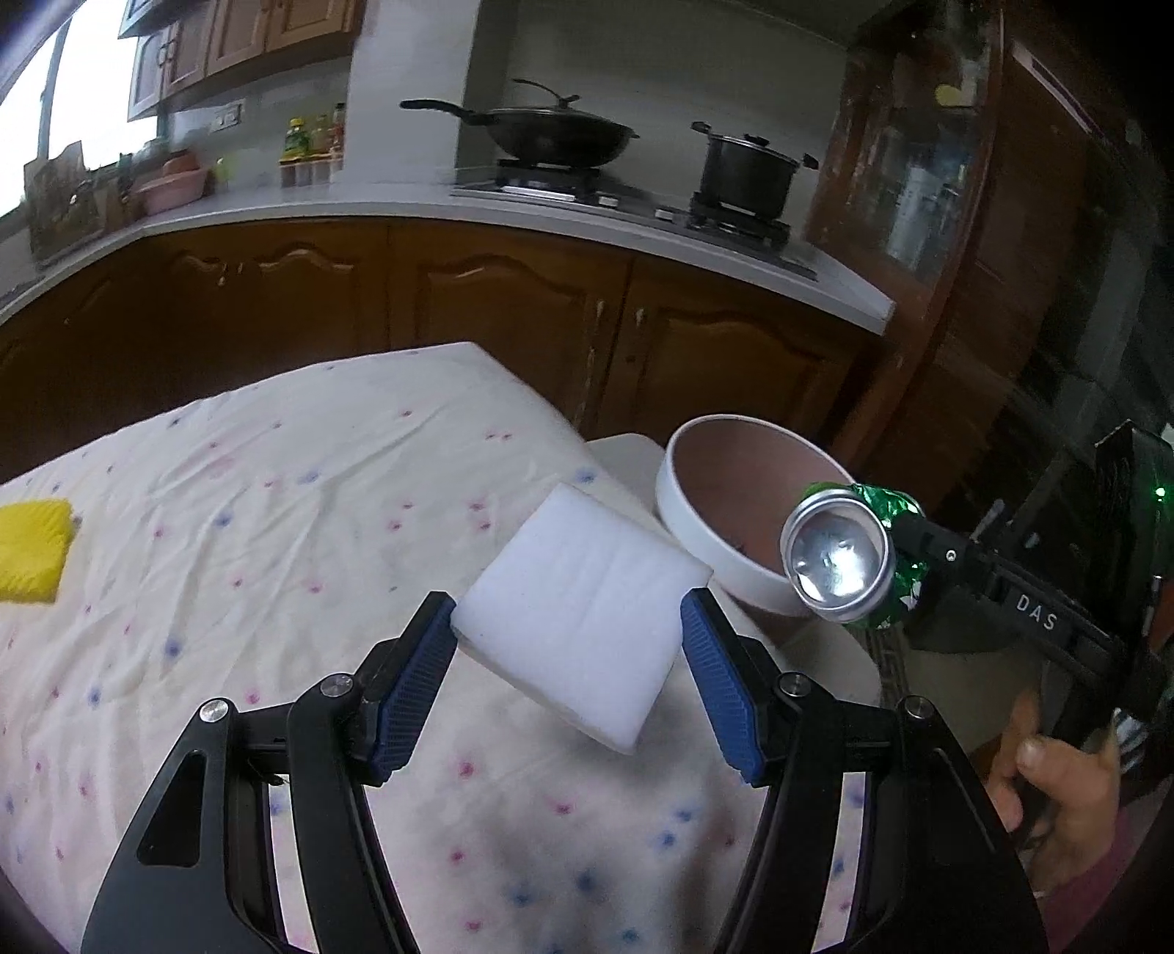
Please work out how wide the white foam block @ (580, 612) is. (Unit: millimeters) 53 mm.
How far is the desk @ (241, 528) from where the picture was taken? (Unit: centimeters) 24.1 cm.
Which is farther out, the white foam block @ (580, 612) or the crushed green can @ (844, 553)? The crushed green can.
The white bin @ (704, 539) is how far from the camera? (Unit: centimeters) 28.0 cm.
